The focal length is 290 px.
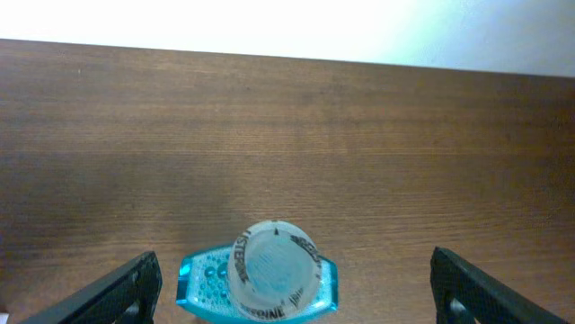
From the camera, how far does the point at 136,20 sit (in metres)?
0.325

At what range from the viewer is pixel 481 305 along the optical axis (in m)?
0.063

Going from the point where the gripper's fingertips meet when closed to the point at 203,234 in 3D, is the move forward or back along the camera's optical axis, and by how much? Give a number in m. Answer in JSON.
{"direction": "forward", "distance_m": 0.172}

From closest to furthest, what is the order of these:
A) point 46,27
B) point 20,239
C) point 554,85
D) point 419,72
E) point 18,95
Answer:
point 20,239 → point 18,95 → point 46,27 → point 419,72 → point 554,85

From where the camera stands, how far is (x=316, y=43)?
379 millimetres

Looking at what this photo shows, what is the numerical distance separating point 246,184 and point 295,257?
0.675 ft

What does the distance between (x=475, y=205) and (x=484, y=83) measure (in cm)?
21.8

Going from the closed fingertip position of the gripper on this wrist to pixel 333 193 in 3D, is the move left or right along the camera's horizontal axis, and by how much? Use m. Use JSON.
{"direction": "right", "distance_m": 0.052}

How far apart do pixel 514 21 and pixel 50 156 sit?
1.838 ft

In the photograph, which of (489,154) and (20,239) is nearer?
(20,239)

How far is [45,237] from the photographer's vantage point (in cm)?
24.4

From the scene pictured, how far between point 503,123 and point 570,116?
0.126 meters

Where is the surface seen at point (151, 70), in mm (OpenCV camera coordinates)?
(-159, -107, 345)

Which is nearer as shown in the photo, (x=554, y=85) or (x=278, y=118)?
(x=278, y=118)

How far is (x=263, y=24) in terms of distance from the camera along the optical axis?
0.347m

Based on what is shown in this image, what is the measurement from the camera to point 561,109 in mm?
437

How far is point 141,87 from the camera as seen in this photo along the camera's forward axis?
331 mm

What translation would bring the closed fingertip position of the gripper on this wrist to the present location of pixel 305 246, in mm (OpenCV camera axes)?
(7, -6, 4)

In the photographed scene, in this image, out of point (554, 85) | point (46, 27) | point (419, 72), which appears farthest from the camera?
point (554, 85)

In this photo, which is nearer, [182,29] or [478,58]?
[182,29]

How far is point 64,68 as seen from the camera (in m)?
0.326

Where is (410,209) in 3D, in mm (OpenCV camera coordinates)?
(135, 52, 314)

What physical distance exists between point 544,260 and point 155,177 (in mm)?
416

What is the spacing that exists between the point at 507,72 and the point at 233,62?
42.9 centimetres

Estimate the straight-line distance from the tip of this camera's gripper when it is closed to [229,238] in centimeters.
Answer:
18.5

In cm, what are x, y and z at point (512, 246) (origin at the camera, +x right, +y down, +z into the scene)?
(24.6, 9.2, 31.2)

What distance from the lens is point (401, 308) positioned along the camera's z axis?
26.3 cm
